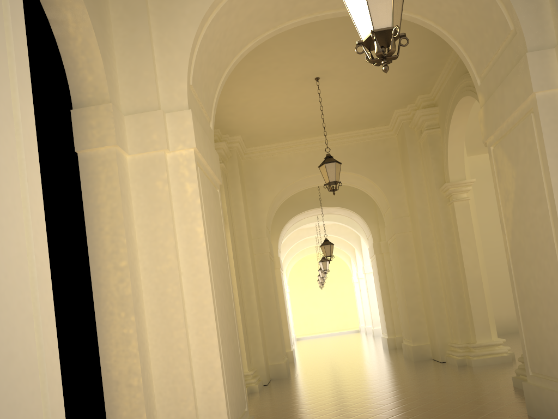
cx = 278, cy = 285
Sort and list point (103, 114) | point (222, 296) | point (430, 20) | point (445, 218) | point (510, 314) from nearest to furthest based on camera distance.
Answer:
point (103, 114) < point (222, 296) < point (430, 20) < point (445, 218) < point (510, 314)

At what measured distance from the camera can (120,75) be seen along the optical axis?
5147mm

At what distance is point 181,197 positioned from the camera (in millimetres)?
5118

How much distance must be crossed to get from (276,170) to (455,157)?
196 inches

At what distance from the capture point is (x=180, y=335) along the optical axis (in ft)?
16.2

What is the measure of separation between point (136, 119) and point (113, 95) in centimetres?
31

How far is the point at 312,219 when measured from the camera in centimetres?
2338

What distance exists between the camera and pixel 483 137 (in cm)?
628

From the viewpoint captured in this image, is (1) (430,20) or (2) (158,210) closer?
(2) (158,210)

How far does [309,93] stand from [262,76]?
1423 mm

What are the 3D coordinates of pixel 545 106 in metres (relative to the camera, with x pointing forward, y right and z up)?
(4.89, 2.73, 1.83)

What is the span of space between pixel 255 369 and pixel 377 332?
51.3 ft

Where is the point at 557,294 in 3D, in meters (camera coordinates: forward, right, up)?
(5.03, 2.94, -0.09)

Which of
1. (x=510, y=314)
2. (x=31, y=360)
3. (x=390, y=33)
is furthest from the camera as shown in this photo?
(x=510, y=314)

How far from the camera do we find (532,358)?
19.2 feet

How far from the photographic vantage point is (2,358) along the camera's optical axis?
5.16 feet

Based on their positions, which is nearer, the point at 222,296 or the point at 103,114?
the point at 103,114

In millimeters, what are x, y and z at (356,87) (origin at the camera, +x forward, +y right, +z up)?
(10793, 1756, 4489)

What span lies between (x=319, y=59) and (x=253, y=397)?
719cm

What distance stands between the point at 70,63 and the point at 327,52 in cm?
581

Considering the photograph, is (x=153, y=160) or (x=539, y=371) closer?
(x=153, y=160)

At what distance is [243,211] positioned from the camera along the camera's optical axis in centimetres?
1271

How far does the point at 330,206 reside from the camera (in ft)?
59.3
